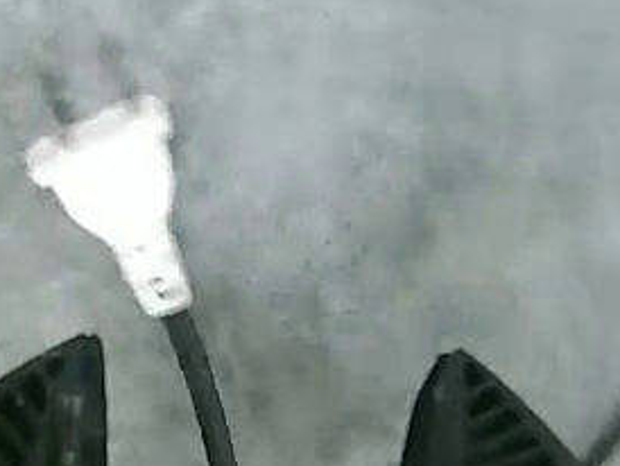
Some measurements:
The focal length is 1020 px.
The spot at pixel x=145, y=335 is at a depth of 19.4 cm.
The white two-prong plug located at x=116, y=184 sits 18.0 cm from the camera.
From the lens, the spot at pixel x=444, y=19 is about 19.1 cm away.
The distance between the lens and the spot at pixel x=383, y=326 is 21.2 cm.
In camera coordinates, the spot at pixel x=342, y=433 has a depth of 21.8 cm.
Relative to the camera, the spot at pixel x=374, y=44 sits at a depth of 18.8 cm.
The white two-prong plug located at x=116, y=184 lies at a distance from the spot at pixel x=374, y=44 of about 5.4 cm.
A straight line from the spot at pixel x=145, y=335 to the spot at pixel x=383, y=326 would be 5.0 cm long.
